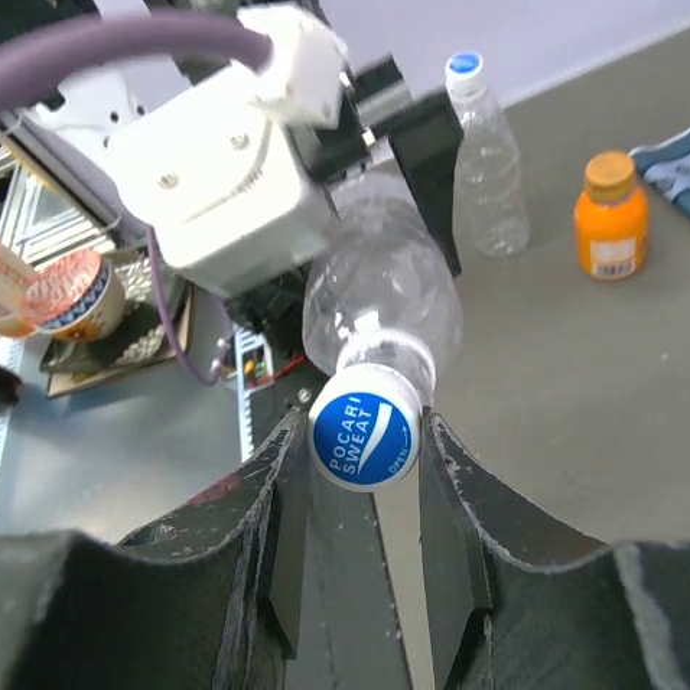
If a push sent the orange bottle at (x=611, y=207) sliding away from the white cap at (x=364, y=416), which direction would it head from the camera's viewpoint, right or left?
Right.
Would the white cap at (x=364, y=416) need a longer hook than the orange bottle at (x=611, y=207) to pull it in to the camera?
No.
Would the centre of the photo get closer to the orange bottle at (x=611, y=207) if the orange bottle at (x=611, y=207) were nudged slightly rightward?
No.
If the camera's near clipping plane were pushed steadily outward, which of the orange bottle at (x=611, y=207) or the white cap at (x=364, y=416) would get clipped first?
The white cap.
